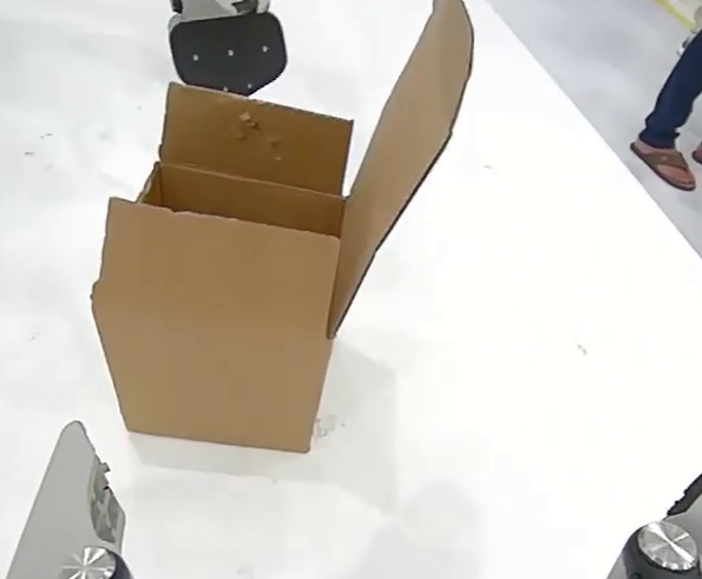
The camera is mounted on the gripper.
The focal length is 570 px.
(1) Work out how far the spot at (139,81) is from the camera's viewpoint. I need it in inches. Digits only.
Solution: 17.5
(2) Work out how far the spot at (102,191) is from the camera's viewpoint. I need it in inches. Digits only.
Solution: 13.9
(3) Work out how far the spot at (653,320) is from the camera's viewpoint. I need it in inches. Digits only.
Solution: 13.9
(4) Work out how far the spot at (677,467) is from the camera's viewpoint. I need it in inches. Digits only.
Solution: 10.8
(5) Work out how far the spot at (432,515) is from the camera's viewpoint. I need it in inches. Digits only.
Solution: 9.3
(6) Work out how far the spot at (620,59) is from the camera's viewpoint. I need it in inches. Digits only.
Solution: 97.9
